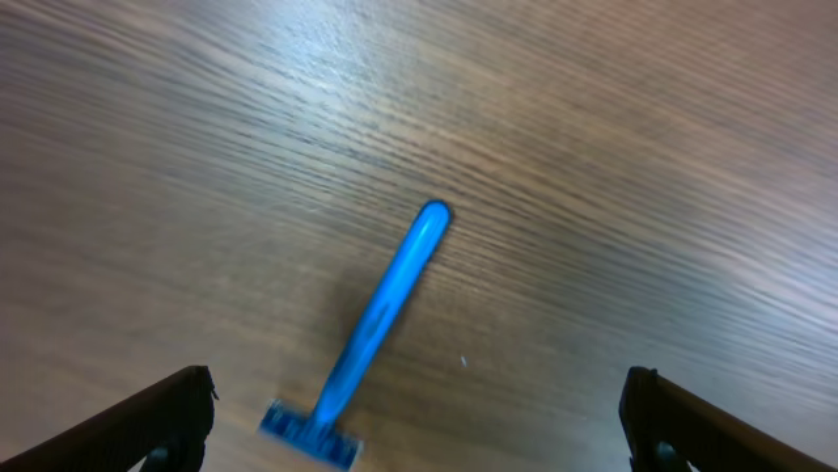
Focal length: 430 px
Q1. Does the ray from the fingers go within 4 centimeters of the blue razor at (309,433)? True or false?
A1. False.

Q2. Tool tip moves 6.2 centimeters along its heading. Still short of the blue razor at (309,433) afterwards? True or false?
A2. False.

